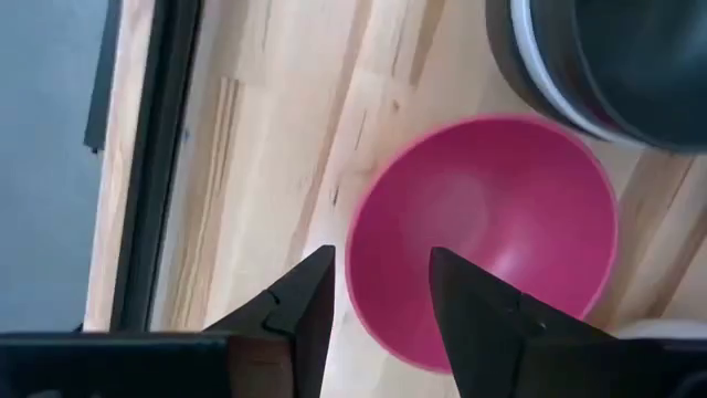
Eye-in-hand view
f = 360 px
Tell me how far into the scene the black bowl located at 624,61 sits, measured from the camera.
About 0.237 m

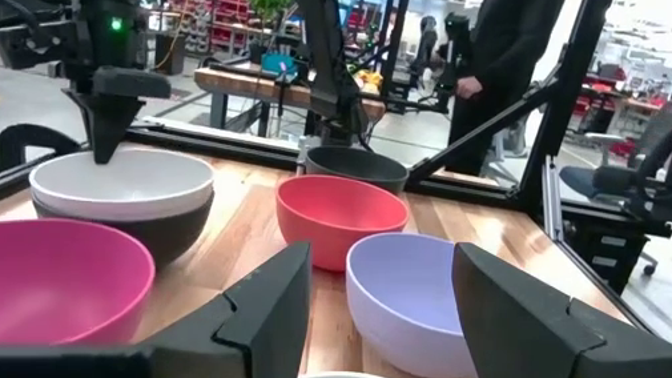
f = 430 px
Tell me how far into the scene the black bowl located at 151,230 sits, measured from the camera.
About 0.357 m

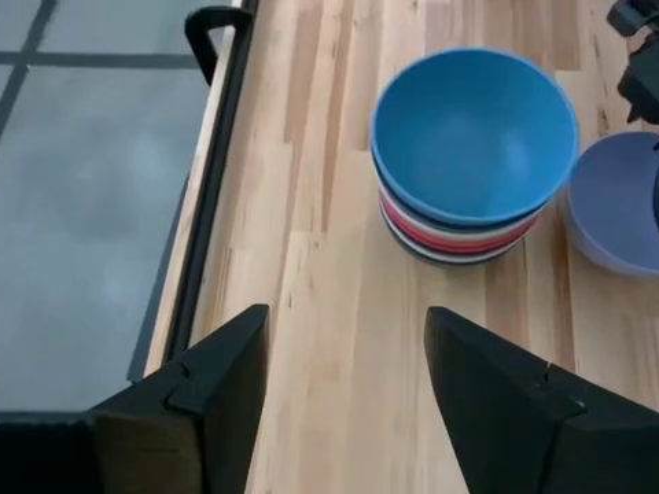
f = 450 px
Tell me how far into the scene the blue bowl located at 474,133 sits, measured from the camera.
About 0.400 m

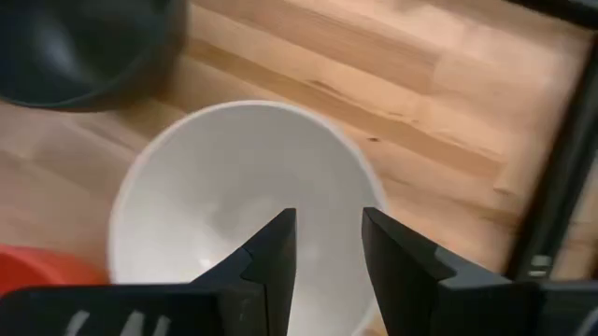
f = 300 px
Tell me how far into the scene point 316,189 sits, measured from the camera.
About 0.230 m

